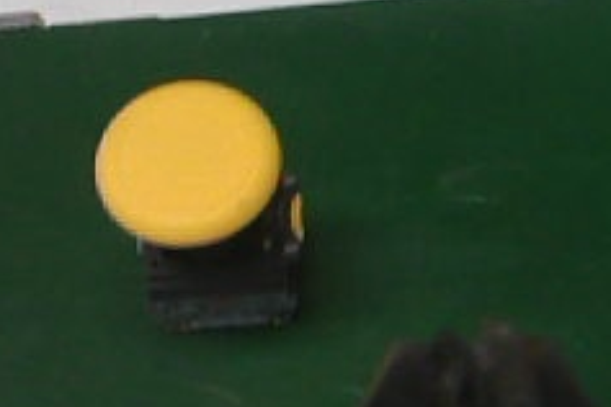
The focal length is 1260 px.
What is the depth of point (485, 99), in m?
0.357
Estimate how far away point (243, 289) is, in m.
0.308
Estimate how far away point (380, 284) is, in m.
0.330
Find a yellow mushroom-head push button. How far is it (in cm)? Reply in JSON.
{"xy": [189, 158], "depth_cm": 28.6}
